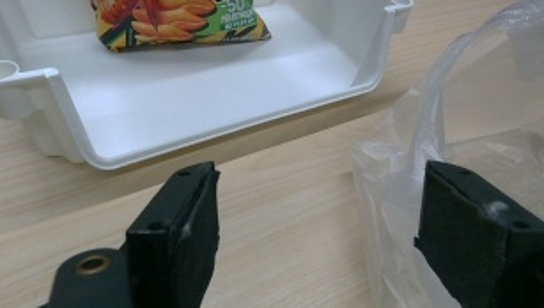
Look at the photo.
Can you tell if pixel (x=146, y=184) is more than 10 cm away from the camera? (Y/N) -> Y
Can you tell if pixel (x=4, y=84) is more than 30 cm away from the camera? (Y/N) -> N
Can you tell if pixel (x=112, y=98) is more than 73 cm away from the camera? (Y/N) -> N
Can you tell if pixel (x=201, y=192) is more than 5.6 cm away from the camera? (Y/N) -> Y
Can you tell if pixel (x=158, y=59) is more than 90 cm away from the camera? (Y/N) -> N
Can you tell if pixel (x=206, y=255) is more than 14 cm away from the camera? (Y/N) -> N
